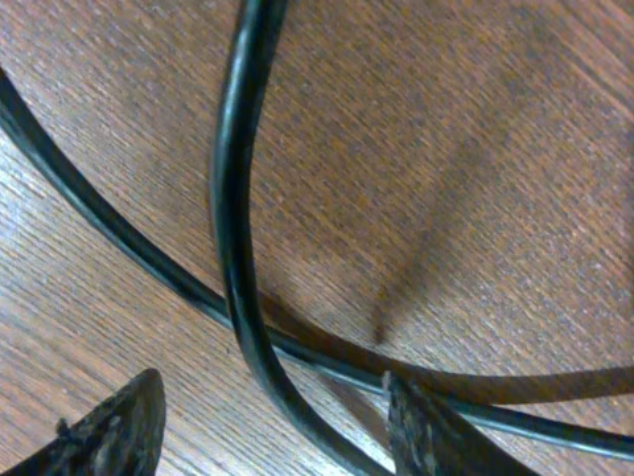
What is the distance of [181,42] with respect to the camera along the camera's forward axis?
0.10m

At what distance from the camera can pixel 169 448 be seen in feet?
0.38

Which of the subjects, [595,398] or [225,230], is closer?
[225,230]

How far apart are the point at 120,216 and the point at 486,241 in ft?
0.29

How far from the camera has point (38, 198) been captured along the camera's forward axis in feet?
0.33

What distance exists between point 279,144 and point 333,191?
0.055ft

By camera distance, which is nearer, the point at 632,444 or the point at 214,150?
the point at 214,150

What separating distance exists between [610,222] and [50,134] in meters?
0.14

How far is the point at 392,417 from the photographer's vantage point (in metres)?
0.09

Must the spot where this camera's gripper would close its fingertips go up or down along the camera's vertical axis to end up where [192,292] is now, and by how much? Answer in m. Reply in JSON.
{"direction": "up", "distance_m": 0.021}

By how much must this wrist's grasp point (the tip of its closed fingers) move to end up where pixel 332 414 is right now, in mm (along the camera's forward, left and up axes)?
(19, -12, -12)

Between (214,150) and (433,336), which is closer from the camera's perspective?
(214,150)

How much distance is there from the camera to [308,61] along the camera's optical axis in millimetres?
97

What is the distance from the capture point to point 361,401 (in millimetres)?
113

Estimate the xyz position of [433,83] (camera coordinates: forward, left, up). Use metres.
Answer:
(0.098, -0.026, 0.034)

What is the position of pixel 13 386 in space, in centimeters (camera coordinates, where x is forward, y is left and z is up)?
(11.2, 8.4, -4.1)

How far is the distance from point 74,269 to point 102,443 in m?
0.06

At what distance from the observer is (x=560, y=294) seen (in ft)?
0.35

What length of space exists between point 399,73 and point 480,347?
6.9cm

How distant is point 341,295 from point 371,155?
35mm

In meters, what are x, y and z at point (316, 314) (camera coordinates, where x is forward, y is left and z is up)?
(0.108, 0.000, -0.019)

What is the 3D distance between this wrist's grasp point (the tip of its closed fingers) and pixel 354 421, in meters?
0.03

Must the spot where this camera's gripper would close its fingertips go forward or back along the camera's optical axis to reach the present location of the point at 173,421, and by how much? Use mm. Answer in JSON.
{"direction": "forward", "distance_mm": 20}

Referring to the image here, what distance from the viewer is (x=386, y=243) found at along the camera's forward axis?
105mm

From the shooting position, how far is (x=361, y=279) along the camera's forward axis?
0.350 ft
